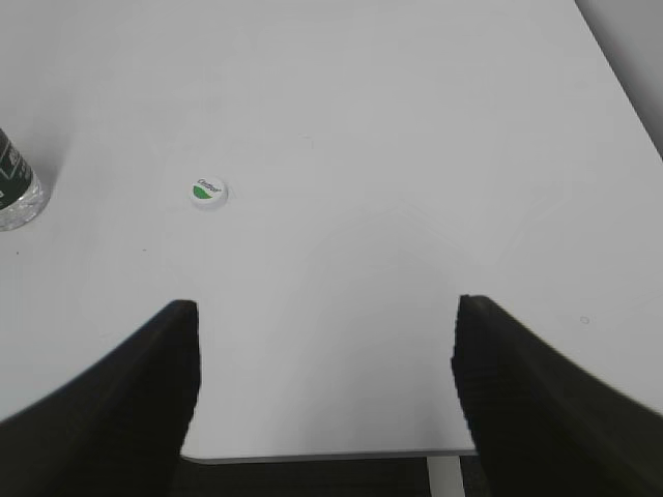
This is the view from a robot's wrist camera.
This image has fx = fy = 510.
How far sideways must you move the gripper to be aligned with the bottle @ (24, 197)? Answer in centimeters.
Just about 23.7 cm left.
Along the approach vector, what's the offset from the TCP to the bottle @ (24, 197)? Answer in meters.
The bottle @ (24, 197) is 0.289 m ahead.
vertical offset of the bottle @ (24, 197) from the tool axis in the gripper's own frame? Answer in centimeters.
Go 7.2 cm down.
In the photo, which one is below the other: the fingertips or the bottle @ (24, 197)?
The fingertips appear below the bottle @ (24, 197) in the photo.
